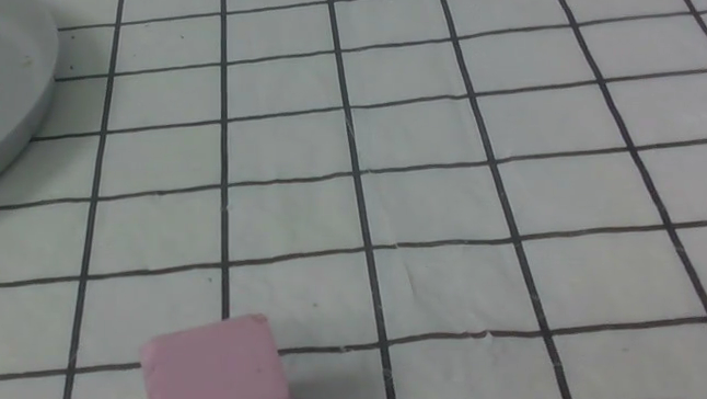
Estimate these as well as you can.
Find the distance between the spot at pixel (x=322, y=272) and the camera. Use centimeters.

32.2

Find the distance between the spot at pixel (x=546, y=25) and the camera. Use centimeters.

42.0

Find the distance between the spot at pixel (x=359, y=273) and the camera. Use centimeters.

32.1

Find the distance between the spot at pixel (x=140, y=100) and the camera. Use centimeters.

39.8

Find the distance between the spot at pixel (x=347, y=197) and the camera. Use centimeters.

34.9

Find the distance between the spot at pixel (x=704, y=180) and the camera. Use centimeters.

34.7

